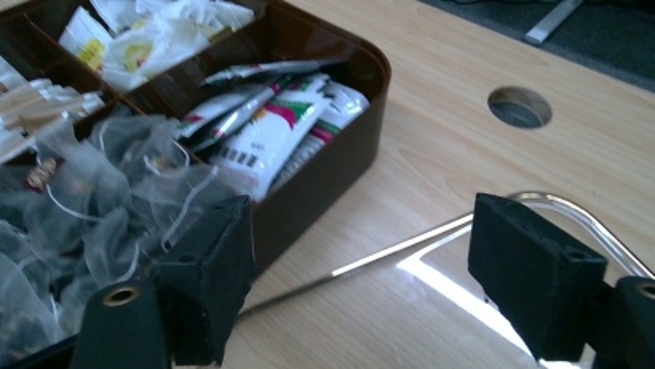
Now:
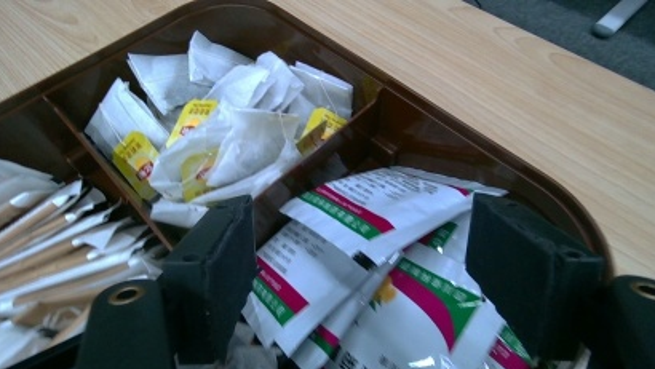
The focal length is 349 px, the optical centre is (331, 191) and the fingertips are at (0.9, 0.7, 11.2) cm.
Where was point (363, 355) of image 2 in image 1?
[241, 146]
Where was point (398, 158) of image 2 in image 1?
[288, 59]
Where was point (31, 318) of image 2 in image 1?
[14, 125]
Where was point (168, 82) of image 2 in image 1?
[119, 11]
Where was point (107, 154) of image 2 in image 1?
[72, 58]
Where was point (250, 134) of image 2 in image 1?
[176, 38]
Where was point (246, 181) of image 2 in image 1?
[171, 59]
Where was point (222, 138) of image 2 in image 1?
[155, 37]
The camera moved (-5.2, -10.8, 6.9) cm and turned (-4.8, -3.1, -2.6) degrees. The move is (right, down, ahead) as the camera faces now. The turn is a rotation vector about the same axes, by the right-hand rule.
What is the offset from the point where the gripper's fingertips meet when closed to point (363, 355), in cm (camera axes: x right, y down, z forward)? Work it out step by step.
Match in image 1: (241, 146)
Lens distortion: small
With the camera's turn undone = (241, 146) rotated by (4.8, 3.1, 2.6) degrees = (262, 113)
Shift in y = 113 − 355 = -242 px
Pixels from centre = 113 − 191 = -78 px
Depth = (focal length × move down − pixels from centre × move ahead) / shift = (349 × (-10.8) − (-78) × 6.9) / (-242) = (-3769.2 − (-538.2)) / (-242) = -3231 / (-242) = 13.4 cm
Right of the camera = (x − centre x) × depth / focal length = (363 − 331) × 13.4 / 349 = 1.2 cm
Down from the camera = (y − centre y) × depth / focal length = (355 − 191) × 13.4 / 349 = 6.3 cm
Offset = (right, down, depth) − fingertips = (1.2, 6.3, 13.4) − (0.9, 0.7, 11.2) = (0.3, 5.6, 2.2) cm
Between the fingers? no
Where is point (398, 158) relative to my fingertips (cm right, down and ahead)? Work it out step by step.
Match in image 1: (288, 59)
Lens distortion: small
With the camera's turn undone = (288, 59) rotated by (4.8, 3.1, 2.6) degrees = (313, 24)
Shift in y = 24 − 158 = -134 px
Pixels from centre = 24 − 191 = -167 px
Depth = (focal length × move down − pixels from centre × move ahead) / shift = (349 × (-10.8) − (-167) × 6.9) / (-134) = (-3769.2 − (-1152.3)) / (-134) = -2616.9 / (-134) = 19.5 cm
Right of the camera = (x − centre x) × depth / focal length = (398 − 331) × 19.5 / 349 = 3.7 cm
Down from the camera = (y − centre y) × depth / focal length = (158 − 191) × 19.5 / 349 = -1.8 cm
Offset = (right, down, depth) − fingertips = (3.7, -1.8, 19.5) − (0.9, 0.7, 11.2) = (2.8, -2.5, 8.3) cm
Between the fingers? no
